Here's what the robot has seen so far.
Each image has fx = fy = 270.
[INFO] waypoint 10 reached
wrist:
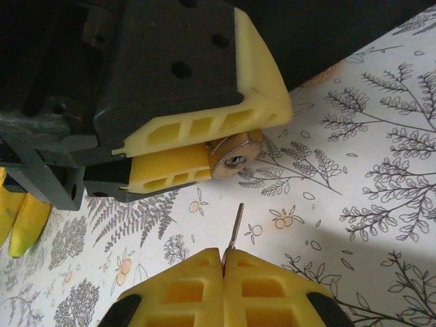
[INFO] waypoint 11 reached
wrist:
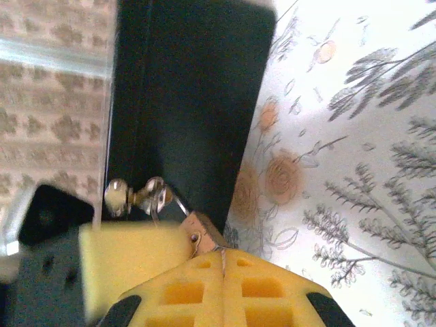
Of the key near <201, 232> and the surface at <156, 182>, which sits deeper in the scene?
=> surface at <156, 182>
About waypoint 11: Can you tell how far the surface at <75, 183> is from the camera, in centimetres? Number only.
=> 65.6
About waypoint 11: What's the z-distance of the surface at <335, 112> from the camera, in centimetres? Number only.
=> 11.3
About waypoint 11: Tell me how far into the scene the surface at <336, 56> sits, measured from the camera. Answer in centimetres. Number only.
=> 11.4
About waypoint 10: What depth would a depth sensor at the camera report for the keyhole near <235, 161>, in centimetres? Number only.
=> 10.7
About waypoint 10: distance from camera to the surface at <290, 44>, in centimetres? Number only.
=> 16.0
